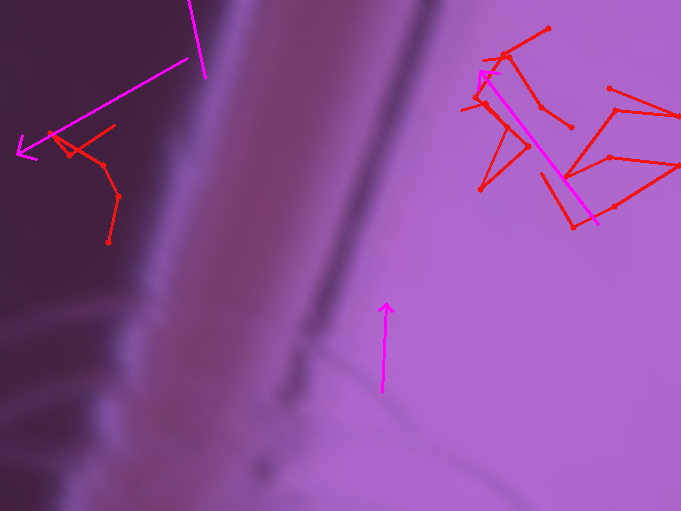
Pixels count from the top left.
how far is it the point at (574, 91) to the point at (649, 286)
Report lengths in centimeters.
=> 6.1
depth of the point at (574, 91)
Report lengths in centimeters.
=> 27.9
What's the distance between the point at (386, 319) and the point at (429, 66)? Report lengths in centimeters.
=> 7.6
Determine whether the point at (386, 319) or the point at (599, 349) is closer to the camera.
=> point at (599, 349)
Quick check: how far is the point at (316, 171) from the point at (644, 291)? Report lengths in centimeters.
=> 16.3
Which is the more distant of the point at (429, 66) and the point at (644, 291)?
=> point at (429, 66)
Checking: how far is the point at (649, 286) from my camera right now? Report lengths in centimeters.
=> 24.0
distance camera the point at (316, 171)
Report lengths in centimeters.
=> 38.2
